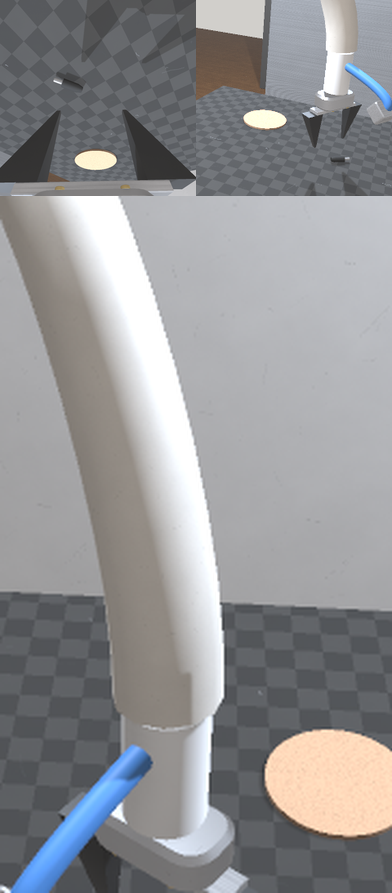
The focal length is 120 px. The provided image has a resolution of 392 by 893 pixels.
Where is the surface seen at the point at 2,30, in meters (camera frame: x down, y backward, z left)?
(-0.067, -0.121, 0.095)

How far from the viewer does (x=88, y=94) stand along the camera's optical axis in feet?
0.566

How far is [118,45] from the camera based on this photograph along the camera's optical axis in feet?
0.438

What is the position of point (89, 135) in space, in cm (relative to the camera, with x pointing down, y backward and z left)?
(7.3, -23.3, 1.6)

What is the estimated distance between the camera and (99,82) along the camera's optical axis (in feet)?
0.528

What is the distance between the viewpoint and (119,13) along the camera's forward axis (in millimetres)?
116

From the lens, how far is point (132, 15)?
11.8cm

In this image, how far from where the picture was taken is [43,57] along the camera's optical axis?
0.139m

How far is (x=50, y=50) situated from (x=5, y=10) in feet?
0.160

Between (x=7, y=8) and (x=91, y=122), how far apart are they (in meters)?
0.172

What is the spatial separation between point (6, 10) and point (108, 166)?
1.114ft

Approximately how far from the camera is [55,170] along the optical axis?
33.2cm

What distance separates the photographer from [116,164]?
0.313 m

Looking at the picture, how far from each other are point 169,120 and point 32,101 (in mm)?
221

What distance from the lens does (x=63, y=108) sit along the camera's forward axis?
188mm

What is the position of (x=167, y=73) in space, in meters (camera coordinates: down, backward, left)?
(-0.030, -0.156, -0.085)

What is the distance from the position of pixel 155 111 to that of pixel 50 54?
0.169m
